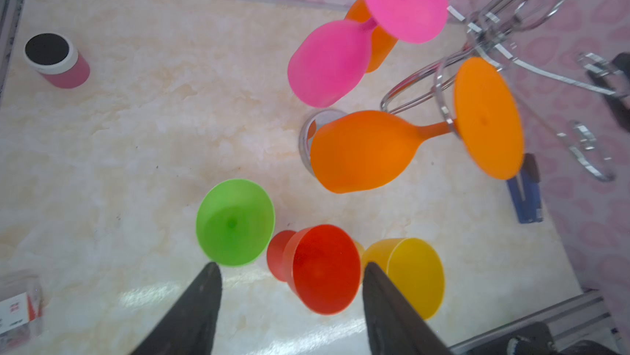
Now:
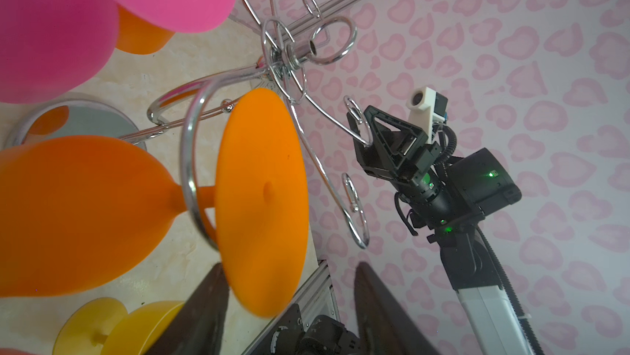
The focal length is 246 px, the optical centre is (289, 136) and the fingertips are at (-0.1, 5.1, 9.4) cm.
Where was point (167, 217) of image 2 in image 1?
[416, 142]
